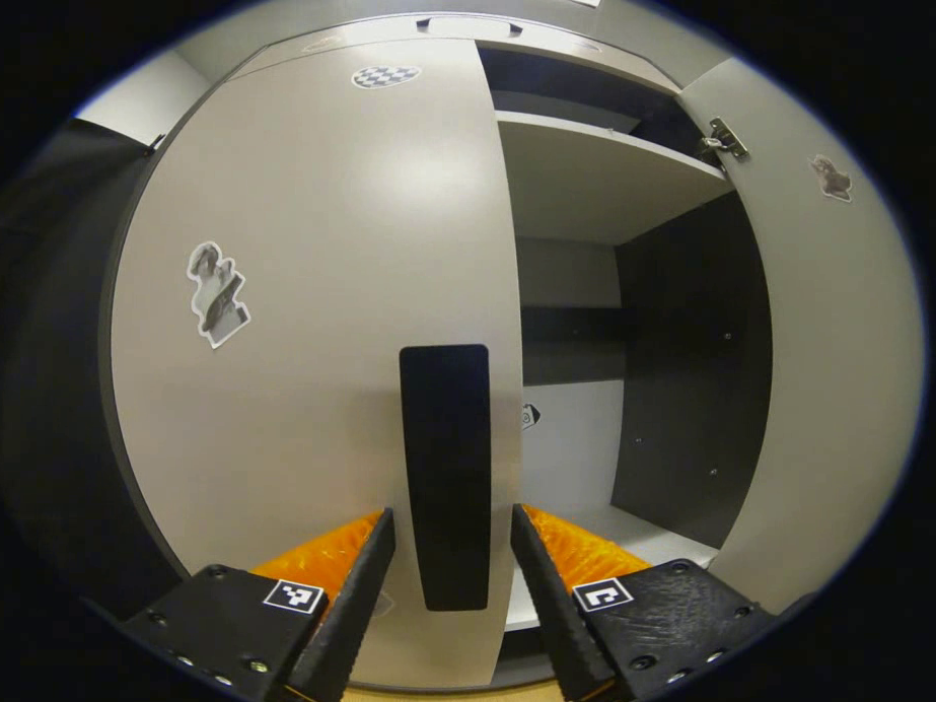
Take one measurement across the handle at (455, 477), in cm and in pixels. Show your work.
Real size ≈ 3.5 cm
Opposite edges: (406, 480), (490, 476)
Size in the image = √((490 - 406)² + (480 - 476)²) = 84 px
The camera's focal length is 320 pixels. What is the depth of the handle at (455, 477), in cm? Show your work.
Distance = focal length × real size / size in the image = 320 × 3.5 / 84 = 13.3 cm
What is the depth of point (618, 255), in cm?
43.1
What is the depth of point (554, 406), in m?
0.463
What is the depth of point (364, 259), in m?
0.142
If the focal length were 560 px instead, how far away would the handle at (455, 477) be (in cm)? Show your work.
Distance = focal length × real size / size in the image = 560 × 3.5 / 84 = 23.3 cm
